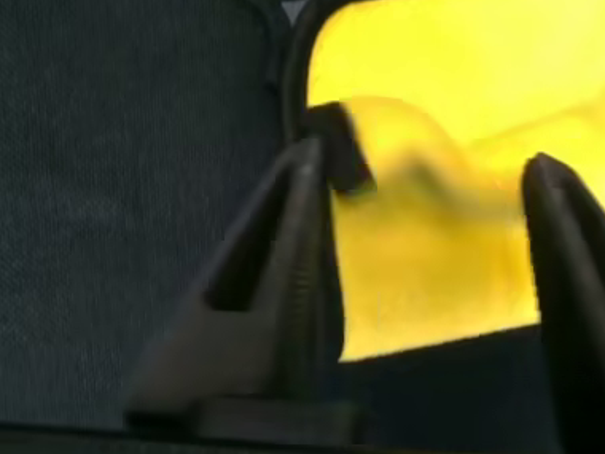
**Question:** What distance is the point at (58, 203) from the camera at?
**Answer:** 189 mm.

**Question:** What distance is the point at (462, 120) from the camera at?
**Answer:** 197 mm.

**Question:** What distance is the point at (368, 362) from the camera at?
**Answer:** 201 mm.

